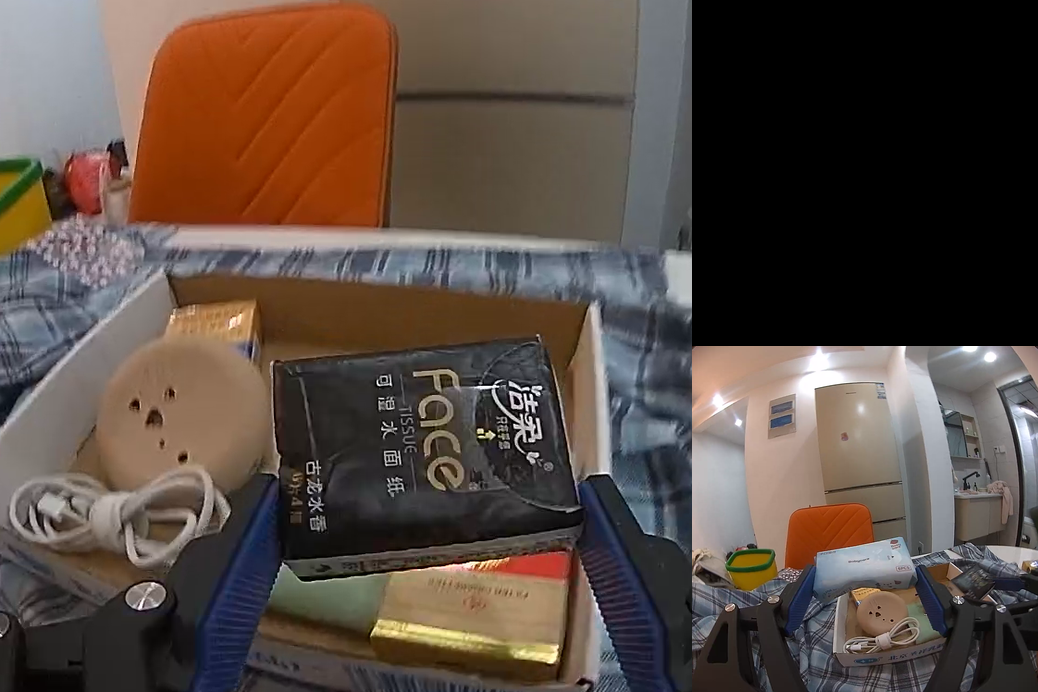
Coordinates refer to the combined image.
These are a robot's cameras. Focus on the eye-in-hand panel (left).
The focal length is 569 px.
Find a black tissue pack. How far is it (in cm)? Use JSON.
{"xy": [424, 454], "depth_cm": 11.7}
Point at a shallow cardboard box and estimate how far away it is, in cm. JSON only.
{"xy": [595, 361], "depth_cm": 22.8}
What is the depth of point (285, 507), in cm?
11.1
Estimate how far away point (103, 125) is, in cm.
276.6
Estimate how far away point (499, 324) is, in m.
0.280
